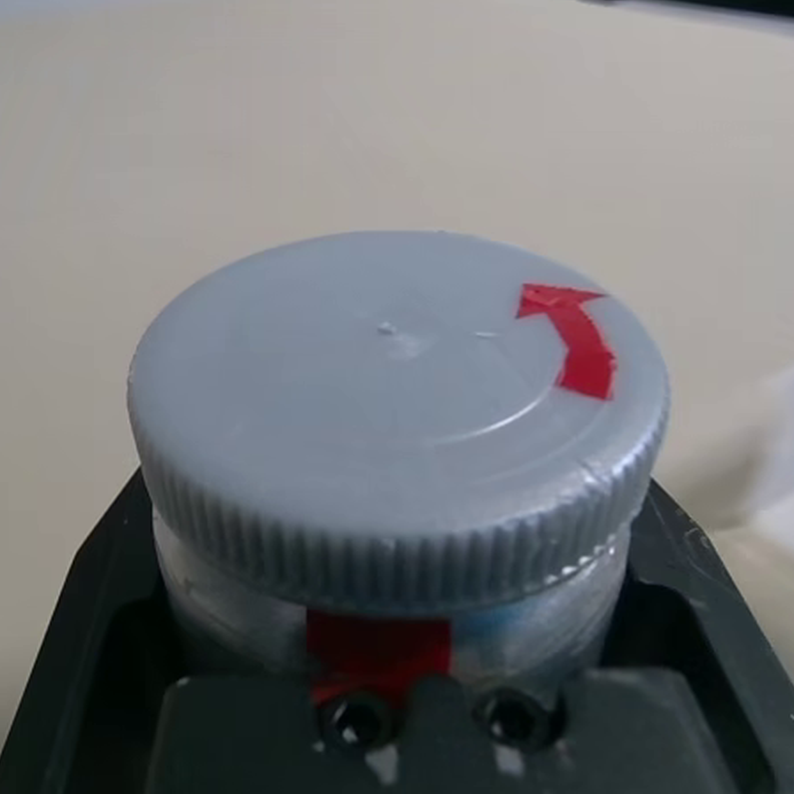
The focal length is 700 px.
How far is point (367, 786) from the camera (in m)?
0.053
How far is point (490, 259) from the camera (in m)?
0.087
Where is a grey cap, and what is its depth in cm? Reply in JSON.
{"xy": [389, 422], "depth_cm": 6.6}
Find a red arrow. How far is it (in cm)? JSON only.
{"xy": [591, 362], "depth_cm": 7.2}
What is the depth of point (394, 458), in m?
0.063
